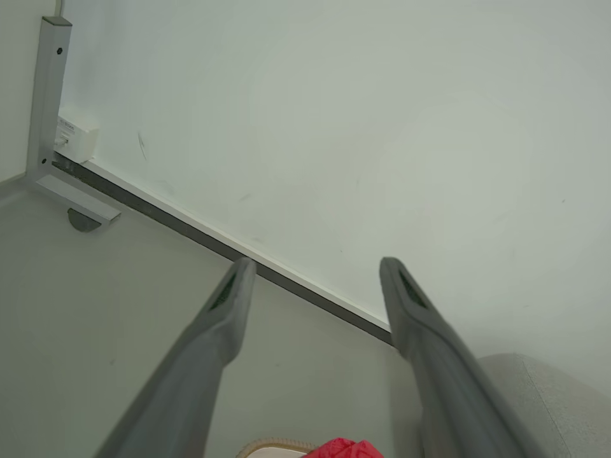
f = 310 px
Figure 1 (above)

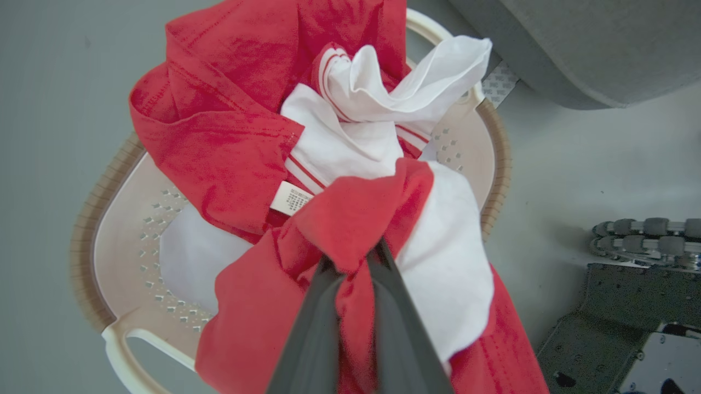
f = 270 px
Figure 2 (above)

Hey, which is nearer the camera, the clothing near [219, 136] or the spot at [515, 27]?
the clothing near [219, 136]

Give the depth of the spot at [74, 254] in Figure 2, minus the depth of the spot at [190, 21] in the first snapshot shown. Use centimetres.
-43.6 cm

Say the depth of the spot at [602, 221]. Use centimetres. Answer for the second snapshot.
42.7 cm

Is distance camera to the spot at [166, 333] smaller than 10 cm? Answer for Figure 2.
no

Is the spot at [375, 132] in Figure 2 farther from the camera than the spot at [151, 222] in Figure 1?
no

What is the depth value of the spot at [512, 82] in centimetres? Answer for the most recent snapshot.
36.8 cm

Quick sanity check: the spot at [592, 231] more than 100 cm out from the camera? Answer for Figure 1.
no

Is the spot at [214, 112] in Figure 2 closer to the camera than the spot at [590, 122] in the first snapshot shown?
yes

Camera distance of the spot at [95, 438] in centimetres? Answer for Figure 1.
42.1 cm

